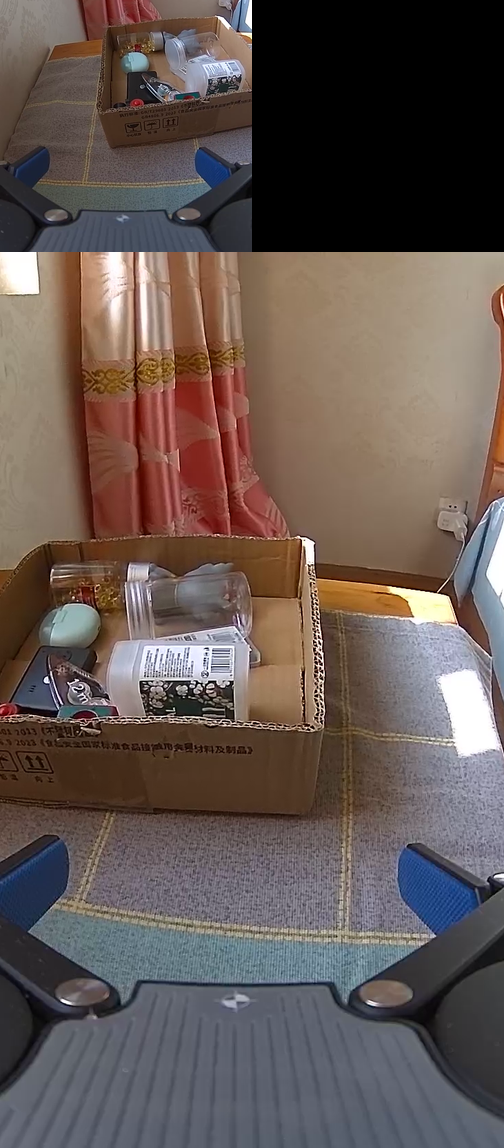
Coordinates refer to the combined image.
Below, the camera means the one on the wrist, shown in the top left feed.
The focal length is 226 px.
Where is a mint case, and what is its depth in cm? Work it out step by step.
Position in the image: (134, 63)
Endpoints: (120, 63), (148, 61)
Size in pixels = √((148 - 120)² + (63 - 61)²) = 28 px
Physical size ≈ 5.1 cm
Depth = focal length · physical size / size in pixels = 226 · 5.1 / 28 = 41.2 cm
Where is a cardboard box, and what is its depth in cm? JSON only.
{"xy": [185, 116], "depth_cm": 27.5}
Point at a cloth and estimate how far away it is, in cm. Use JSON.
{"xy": [71, 122], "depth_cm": 35.4}
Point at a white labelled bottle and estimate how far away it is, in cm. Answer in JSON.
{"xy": [214, 77], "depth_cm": 28.8}
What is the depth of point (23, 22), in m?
0.421
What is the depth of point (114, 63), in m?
0.442
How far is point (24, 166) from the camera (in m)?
0.103
